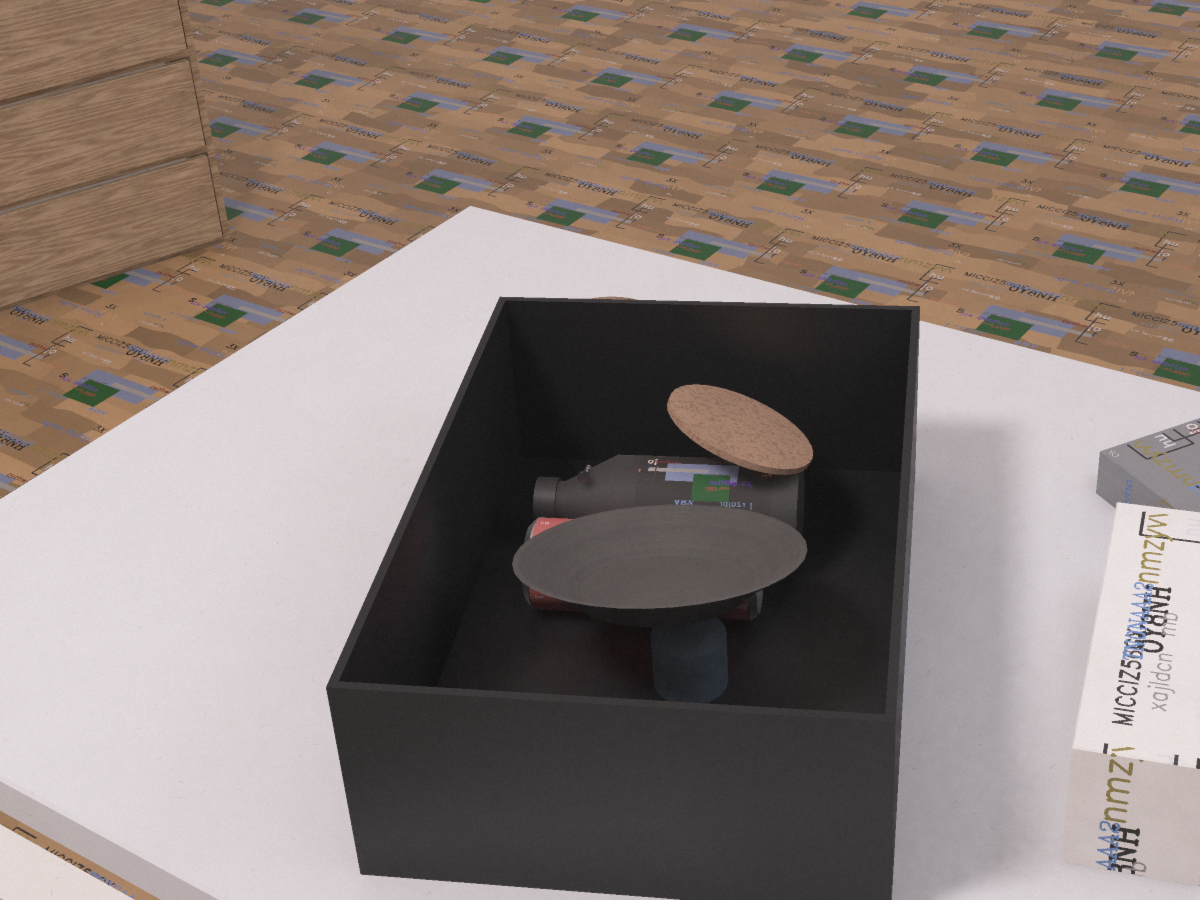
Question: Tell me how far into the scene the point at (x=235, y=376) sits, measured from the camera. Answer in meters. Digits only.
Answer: 1.368

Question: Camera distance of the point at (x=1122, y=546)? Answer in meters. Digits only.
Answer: 1.003

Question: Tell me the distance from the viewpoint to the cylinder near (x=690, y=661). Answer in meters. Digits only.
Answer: 1.010

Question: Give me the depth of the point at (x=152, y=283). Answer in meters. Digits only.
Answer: 2.895

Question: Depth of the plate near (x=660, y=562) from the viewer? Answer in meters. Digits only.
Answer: 1.048

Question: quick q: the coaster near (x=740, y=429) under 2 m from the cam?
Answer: Yep.

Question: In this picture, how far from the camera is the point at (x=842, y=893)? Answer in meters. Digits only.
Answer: 0.891

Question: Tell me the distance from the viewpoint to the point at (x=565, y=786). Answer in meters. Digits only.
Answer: 0.883

